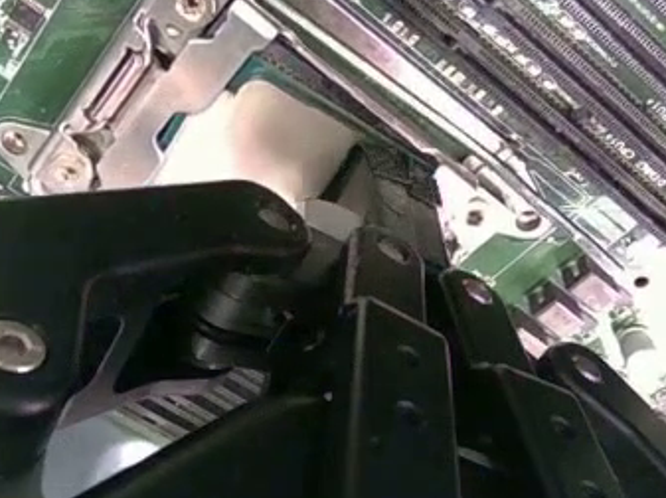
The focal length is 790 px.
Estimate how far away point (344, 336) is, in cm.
9.3
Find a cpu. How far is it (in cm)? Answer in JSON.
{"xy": [273, 135], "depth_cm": 15.2}
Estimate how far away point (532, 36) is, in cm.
14.3
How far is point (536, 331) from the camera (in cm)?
18.1
